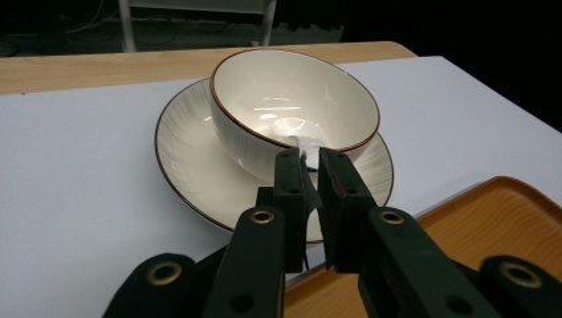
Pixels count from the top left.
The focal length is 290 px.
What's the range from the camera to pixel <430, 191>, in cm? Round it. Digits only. 25
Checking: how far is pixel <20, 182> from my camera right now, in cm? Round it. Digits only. 18
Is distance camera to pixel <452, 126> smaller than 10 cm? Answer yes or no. no
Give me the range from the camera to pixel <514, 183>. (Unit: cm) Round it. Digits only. 27
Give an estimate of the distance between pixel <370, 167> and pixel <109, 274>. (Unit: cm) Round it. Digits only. 19
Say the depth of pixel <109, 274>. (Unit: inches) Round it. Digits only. 6
